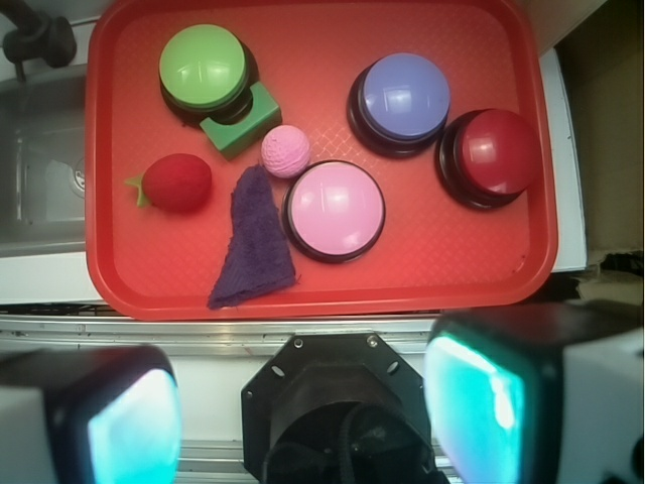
The spot at (x=605, y=134) is at a depth of 11 in.
The camera is separated from the small pink ball @ (x=284, y=151) by 10 in.
The pink button @ (x=334, y=210) has a depth from the camera of 10 in.
The pink button @ (x=334, y=210) and the small pink ball @ (x=284, y=151) sit about 2 in from each other.
In camera coordinates, the green block @ (x=242, y=123) has a depth of 10 in.
A straight line from the green block @ (x=242, y=123) to the spot at (x=249, y=36) would be 4 in long.
From the lens, the spot at (x=516, y=248) is about 11 in away.
